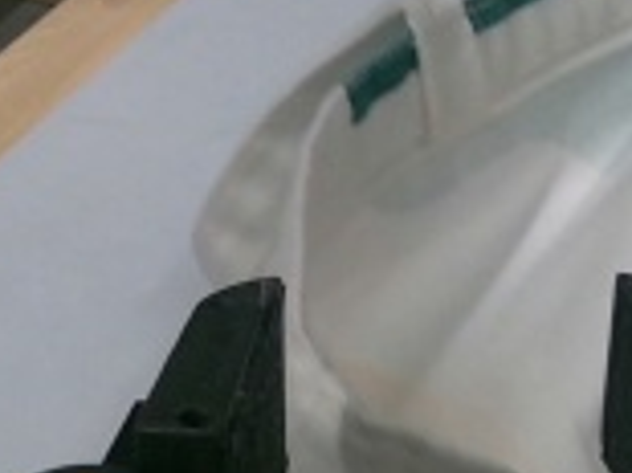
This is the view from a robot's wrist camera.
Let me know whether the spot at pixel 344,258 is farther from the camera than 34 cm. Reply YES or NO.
NO
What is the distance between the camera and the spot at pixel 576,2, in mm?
About 240 mm
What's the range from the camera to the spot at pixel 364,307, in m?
About 0.23 m
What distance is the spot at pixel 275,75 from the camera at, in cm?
About 37 cm
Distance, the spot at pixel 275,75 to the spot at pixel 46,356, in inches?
About 6 in
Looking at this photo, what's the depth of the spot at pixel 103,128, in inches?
About 15 in
